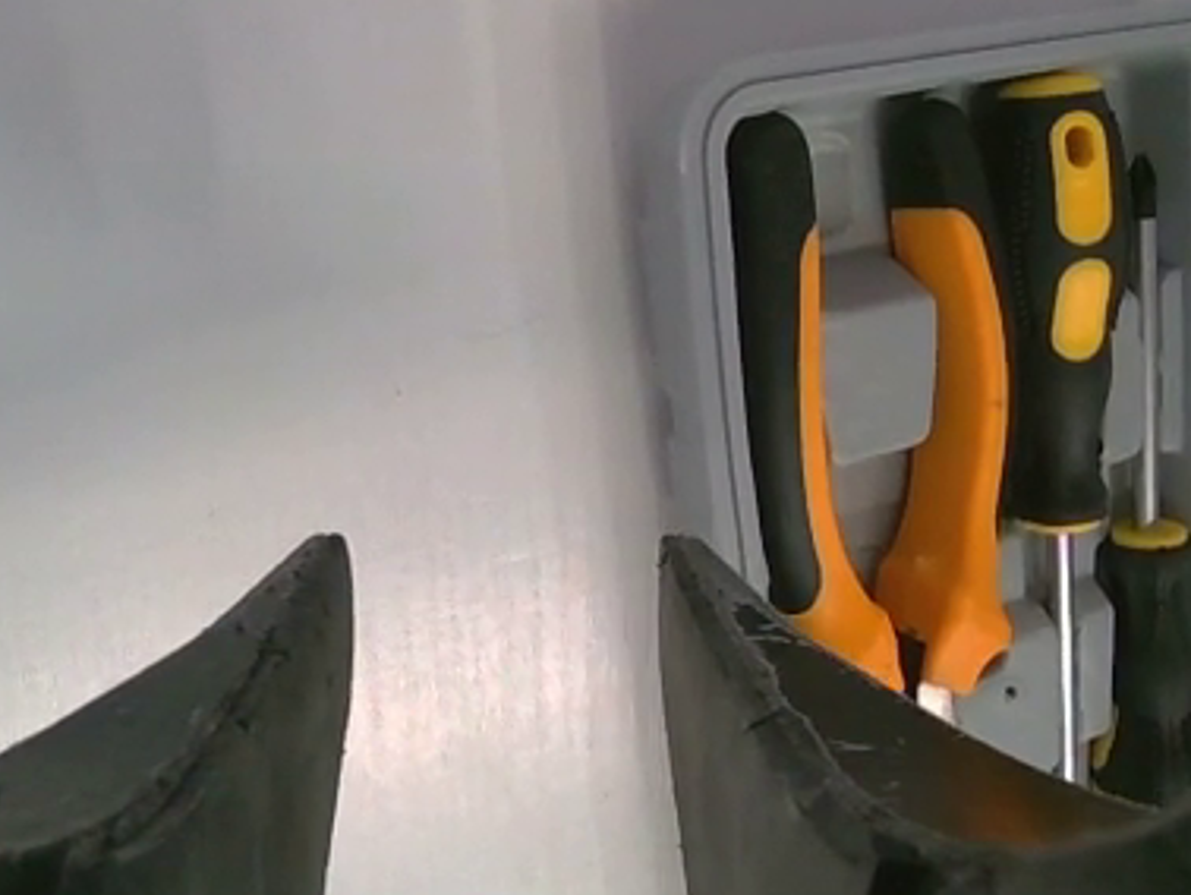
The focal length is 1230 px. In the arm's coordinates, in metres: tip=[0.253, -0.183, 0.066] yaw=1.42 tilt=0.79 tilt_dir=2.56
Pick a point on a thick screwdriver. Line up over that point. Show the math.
Thick screwdriver: pixel (1157, 757)
Spot straight below the gripper: (373, 477)
Offset right in the picture ~ 0.156 m
Offset up in the picture ~ -0.068 m
Picture right, in the arm's axes = (cos(yaw), sin(yaw)) = (cos(1.42), sin(1.42)) = (0.150, 0.989)
Picture up, in the arm's axes = (-sin(yaw), cos(yaw)) = (-0.989, 0.150)
Move = offset right * picture right + offset up * picture up = 0.156 * (0.150, 0.989) + (-0.068) * (-0.989, 0.150) = (0.091, 0.144) m
Goal = tip + move = (0.253, -0.183) + (0.091, 0.144) = (0.344, -0.039) m
Length of the move = sqrt(0.091**2 + 0.144**2) = 0.170 m
Lined up to begin with (within 0.02 m)? 0.170 >= 0.02, so no
